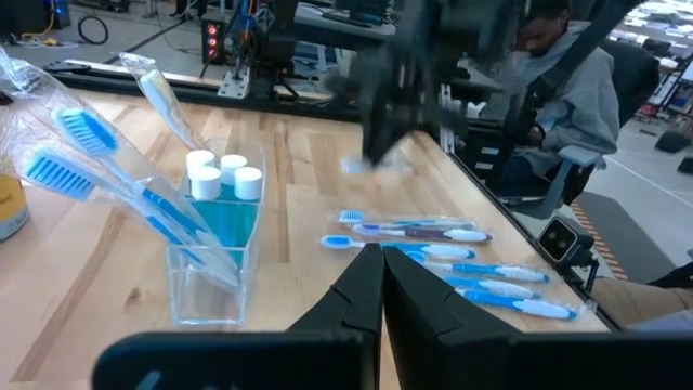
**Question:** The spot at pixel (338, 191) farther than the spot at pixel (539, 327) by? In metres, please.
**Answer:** 0.127 m

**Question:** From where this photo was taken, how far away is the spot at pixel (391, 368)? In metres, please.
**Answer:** 0.262 m

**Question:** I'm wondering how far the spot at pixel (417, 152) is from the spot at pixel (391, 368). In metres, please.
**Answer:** 0.422 m

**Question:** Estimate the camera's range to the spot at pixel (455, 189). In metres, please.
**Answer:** 0.531 m

